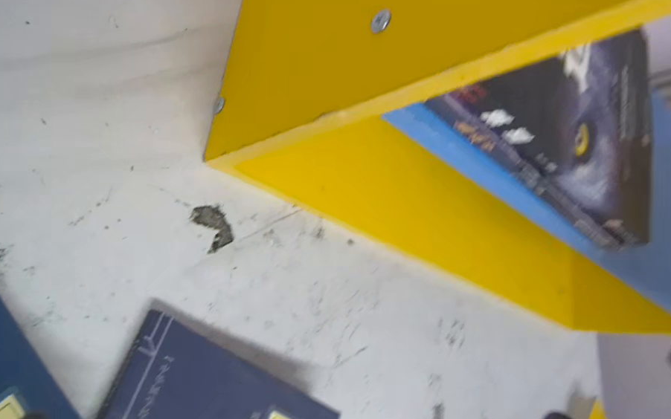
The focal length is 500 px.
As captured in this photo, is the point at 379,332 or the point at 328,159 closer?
the point at 328,159

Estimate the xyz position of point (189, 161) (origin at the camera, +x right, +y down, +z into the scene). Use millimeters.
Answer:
(-90, -28, 299)

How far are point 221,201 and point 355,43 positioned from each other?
0.441ft

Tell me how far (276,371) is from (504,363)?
0.935ft

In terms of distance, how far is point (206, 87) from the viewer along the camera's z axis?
0.313 metres

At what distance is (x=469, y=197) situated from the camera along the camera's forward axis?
49.8 centimetres

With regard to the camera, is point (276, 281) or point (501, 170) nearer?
point (501, 170)

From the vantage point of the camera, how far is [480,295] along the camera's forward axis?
508 mm

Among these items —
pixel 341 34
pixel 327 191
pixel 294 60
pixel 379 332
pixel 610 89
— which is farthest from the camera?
pixel 379 332

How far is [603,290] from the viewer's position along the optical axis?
60.8 centimetres

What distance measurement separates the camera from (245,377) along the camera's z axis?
294mm

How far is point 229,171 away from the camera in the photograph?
1.035ft

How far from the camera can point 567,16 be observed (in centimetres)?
15.6

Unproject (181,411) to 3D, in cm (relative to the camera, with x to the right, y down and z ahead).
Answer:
(-8.2, 9.8, 26.9)

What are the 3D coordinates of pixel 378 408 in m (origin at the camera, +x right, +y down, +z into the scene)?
(0.030, 0.136, 0.390)

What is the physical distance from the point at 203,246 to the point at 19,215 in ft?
0.331

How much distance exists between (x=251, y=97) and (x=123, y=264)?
112 mm

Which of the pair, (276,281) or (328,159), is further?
(328,159)

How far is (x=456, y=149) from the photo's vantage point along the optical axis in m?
0.247

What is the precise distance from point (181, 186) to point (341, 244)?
136mm

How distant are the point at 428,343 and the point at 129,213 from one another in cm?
27.6

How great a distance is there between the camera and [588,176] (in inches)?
11.00

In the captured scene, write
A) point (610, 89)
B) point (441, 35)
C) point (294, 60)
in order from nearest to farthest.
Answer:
point (441, 35), point (294, 60), point (610, 89)
